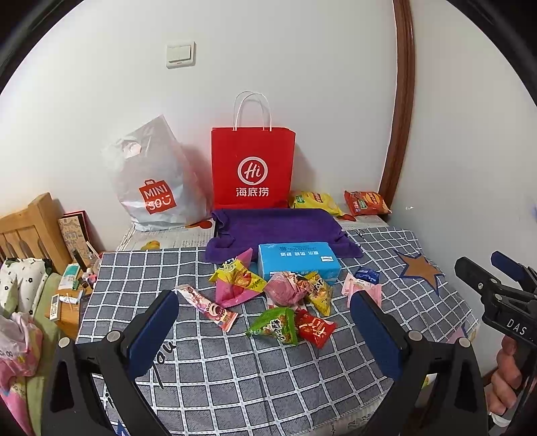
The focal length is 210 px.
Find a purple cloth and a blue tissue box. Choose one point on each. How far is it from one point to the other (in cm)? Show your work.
Purple cloth: pixel (241, 229), depth ≈ 57.7 cm
Blue tissue box: pixel (301, 258), depth ≈ 39.5 cm
Offset across the image ≈ 14.8 cm
Depth offset = 57.7 - 39.5 = 18.2 cm
Distance = √(offset across the image² + depth offset²) = √(14.8² + 18.2²) = 23.5 cm
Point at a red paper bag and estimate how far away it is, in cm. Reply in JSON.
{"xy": [252, 159], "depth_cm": 54.2}
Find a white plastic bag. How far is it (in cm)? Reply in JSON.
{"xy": [153, 179], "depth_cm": 46.5}
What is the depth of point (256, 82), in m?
0.498
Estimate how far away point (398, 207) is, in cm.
73.6
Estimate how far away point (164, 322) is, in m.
0.084
